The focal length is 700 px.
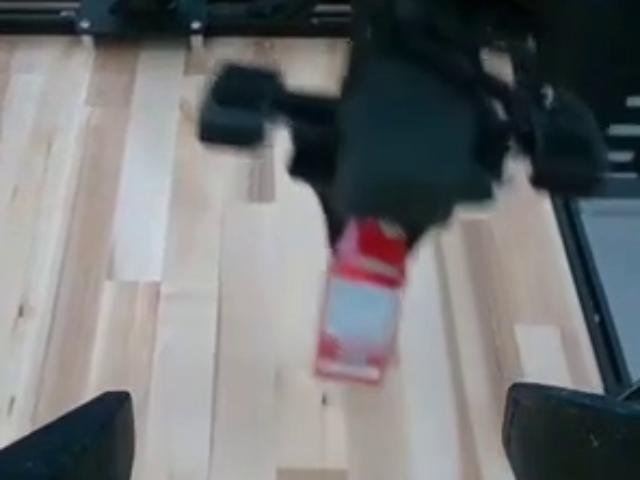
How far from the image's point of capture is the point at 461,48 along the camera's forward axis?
0.284 metres

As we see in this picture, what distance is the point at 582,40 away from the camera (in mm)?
237

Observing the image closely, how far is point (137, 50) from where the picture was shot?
70.4 cm

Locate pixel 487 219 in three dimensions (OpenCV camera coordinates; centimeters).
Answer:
(13.9, -1.6, 61.1)

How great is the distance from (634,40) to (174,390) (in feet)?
1.183

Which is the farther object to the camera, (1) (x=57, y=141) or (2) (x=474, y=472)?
(1) (x=57, y=141)

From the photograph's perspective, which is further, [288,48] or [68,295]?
[288,48]

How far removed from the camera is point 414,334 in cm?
53.5

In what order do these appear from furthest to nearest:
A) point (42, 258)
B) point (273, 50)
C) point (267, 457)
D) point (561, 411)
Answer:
point (273, 50), point (42, 258), point (267, 457), point (561, 411)

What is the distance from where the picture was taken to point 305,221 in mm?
595

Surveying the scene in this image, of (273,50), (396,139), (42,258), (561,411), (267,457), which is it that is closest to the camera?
(561,411)

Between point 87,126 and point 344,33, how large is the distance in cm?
28.0

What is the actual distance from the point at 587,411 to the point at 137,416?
422mm

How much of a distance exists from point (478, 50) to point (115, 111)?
1.451 ft

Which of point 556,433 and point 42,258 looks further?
point 42,258

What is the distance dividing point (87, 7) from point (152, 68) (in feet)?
0.290

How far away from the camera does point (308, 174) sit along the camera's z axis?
1.123 feet

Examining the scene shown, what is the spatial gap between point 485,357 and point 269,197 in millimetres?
222

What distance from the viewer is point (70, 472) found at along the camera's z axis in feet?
0.245

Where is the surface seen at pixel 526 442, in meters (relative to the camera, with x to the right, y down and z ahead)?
(0.029, 0.029, 0.101)

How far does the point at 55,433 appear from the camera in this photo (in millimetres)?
83

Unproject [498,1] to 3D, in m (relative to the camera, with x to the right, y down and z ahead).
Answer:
(0.063, -0.085, 0.264)

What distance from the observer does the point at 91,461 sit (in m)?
0.082
